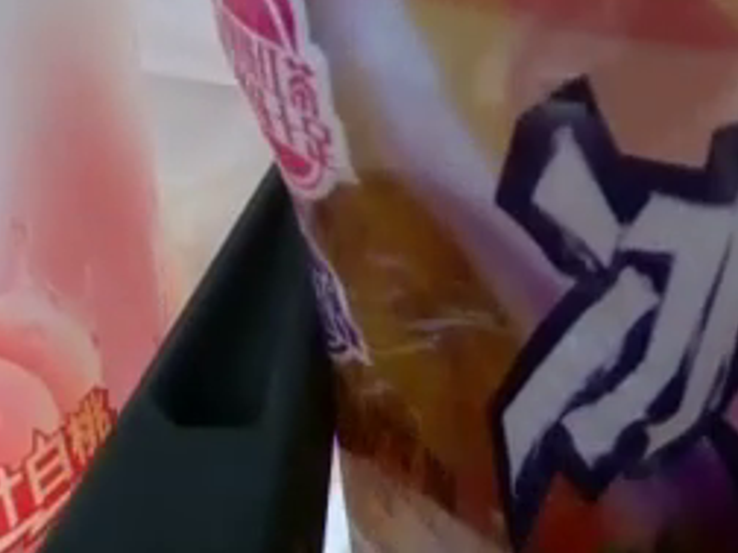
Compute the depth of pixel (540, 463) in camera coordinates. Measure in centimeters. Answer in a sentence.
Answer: The camera is separated from pixel (540, 463) by 7.8 cm.
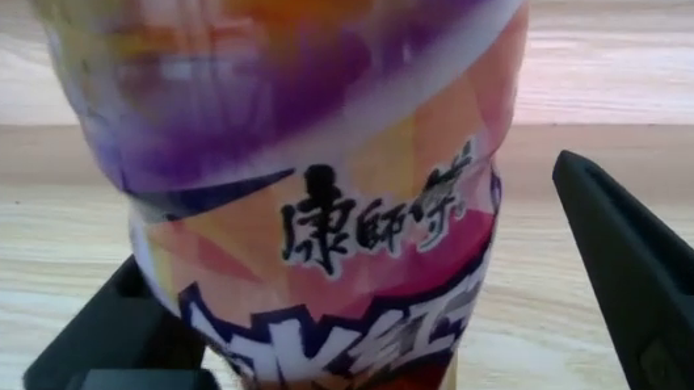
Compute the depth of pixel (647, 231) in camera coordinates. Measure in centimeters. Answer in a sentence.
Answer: The camera is separated from pixel (647, 231) by 8.8 cm.
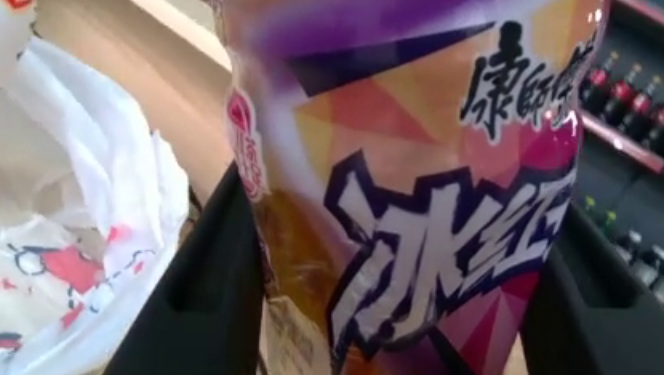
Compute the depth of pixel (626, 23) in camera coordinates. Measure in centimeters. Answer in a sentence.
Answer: The camera is separated from pixel (626, 23) by 206.5 cm.
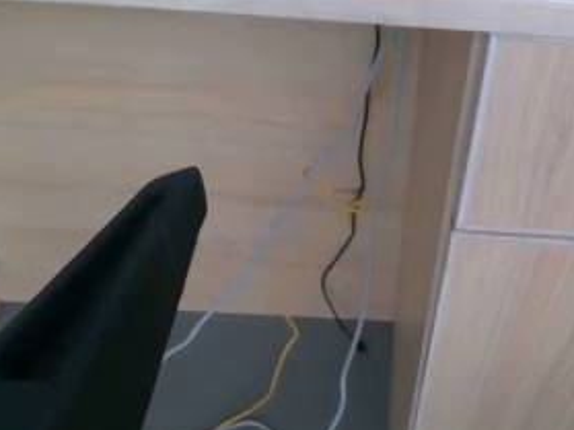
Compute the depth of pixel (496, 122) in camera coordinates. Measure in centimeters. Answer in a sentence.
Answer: The camera is separated from pixel (496, 122) by 32.1 cm.
